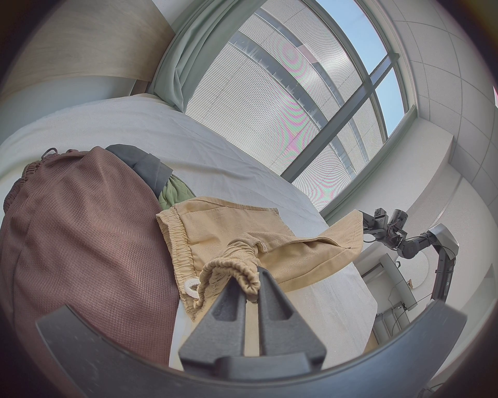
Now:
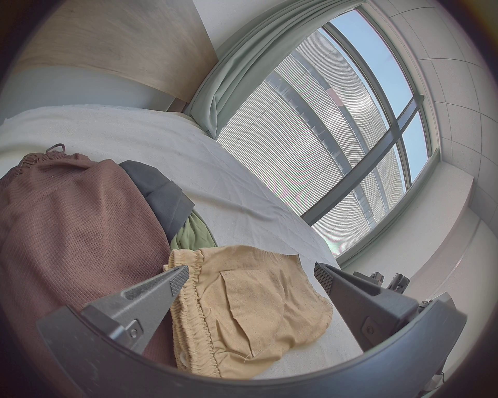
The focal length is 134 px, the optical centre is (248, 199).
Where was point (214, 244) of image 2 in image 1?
[193, 196]
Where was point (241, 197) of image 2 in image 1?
[216, 161]
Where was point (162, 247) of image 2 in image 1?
[152, 201]
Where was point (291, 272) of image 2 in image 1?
[270, 220]
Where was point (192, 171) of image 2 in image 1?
[166, 145]
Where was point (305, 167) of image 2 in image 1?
[278, 126]
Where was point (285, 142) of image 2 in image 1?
[254, 104]
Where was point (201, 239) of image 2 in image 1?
[182, 192]
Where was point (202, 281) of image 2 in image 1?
[186, 219]
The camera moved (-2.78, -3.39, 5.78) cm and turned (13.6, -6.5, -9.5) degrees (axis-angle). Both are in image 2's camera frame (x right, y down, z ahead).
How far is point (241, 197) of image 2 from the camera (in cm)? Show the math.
Match in image 1: (216, 161)
Lens distortion: small
Without the rotation = (216, 161) rotated by (-13.6, 6.5, 9.5) degrees = (236, 191)
Shift in y = 191 − 197 = -6 px, too small to triangulate
Depth by eye ≈ 53.3 cm
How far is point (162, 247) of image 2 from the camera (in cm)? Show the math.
Match in image 1: (152, 201)
Lens distortion: too large to triangulate
Depth by eye ≈ 14.3 cm
